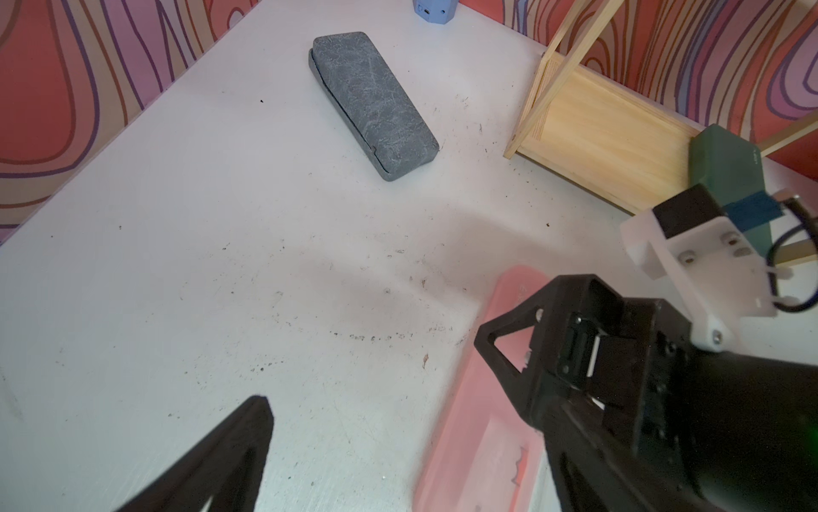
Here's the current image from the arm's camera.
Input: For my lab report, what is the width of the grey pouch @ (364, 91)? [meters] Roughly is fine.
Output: 0.07
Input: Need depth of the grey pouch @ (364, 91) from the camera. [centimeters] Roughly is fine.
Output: 29
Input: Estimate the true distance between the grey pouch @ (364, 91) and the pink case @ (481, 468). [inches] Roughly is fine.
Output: 13
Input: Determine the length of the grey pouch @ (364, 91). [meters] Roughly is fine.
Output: 0.16
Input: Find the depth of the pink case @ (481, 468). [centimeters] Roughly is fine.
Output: 22
